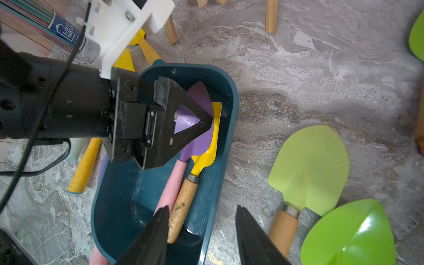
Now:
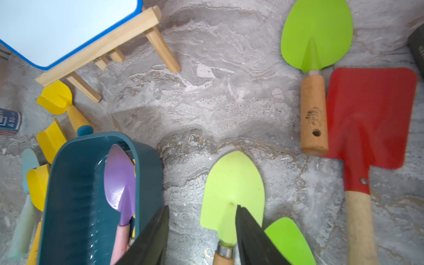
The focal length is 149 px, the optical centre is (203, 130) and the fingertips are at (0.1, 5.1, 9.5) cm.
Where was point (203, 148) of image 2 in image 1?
[283, 115]
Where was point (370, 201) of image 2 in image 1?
out of view
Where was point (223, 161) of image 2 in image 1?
[306, 132]
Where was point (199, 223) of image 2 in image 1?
[263, 182]
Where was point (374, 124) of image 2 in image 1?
out of view
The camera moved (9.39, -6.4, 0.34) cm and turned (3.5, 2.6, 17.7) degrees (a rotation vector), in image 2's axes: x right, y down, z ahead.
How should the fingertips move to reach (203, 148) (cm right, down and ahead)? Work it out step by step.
In image 1: (283, 115)
Lens distortion: small
Without the rotation = (283, 115) rotated by (-3.5, -2.6, -17.7) degrees = (267, 102)
Disparity in x = 267 - 203 = 64 px
Pixels from centre = 267 - 203 = 64 px
Depth = (focal length * move right - pixels from centre * move ahead) / disparity = (149 * 9.39 - 64 * 0.34) / 64 = (1399.11 - 21.76) / 64 = 1377.35 / 64 = 21.5 cm
Right of the camera = (x - centre x) * depth / focal length = (203 - 203) * 21.5 / 149 = 0.0 cm
Down from the camera = (y - centre y) * depth / focal length = (148 - 130) * 21.5 / 149 = 2.6 cm
Offset = (right, down, depth) - fingertips = (0.0, 2.6, 21.5) - (0.1, 5.1, 9.5) = (-0.1, -2.5, 12.0) cm
Is that point where the fingertips would close? no
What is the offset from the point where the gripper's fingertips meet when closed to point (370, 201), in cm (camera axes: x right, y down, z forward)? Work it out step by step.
In image 1: out of view, so can't triangulate
Depth: about 13.3 cm
Right of the camera: about 15.0 cm
Down from the camera: about 5.9 cm
Offset = (right, down, depth) - fingertips = (15.0, 5.9, 13.3) - (0.1, 5.1, 9.5) = (14.9, 0.8, 3.8) cm
Is that point where the fingertips would close? no
